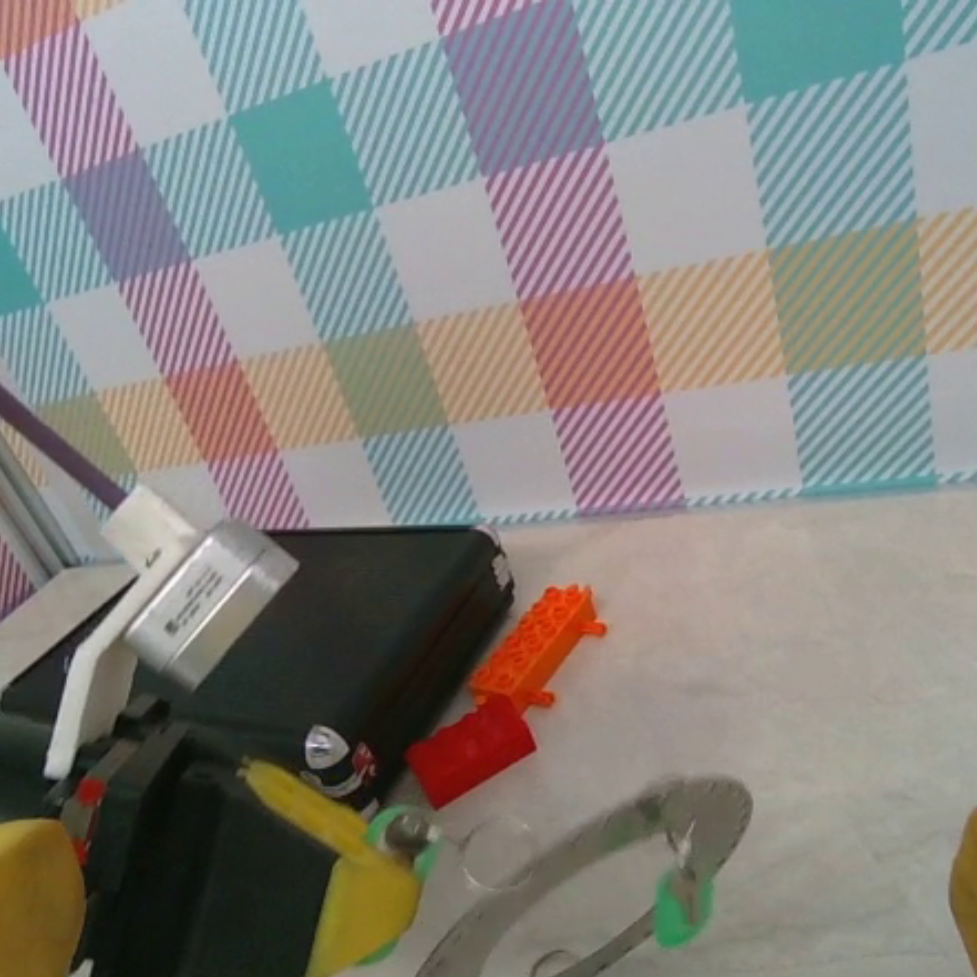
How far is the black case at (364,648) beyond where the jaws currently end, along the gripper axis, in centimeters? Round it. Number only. 34
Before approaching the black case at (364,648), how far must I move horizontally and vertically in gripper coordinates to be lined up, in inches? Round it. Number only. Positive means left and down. (3, 8)
